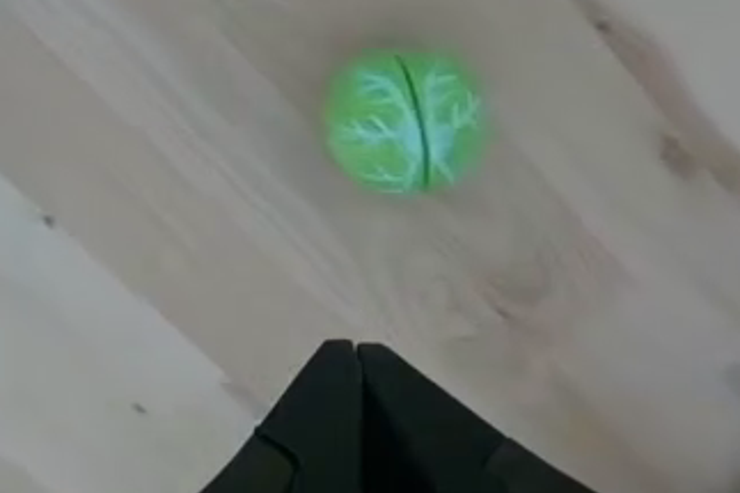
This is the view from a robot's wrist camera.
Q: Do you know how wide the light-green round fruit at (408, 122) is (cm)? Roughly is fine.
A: 5
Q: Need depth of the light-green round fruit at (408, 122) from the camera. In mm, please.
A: 229
